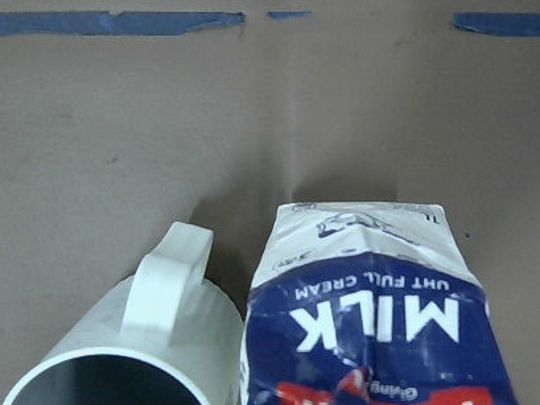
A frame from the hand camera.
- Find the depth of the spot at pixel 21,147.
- 29.8 centimetres from the camera.
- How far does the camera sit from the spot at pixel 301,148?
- Maybe 29.0 centimetres.
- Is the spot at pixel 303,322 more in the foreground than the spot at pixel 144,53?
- Yes
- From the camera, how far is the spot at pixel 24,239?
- Looks like 30.9 centimetres.
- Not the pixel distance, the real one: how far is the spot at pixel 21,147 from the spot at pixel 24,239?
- I'd say 4.5 centimetres.
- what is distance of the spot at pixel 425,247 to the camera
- The depth is 18.4 centimetres.
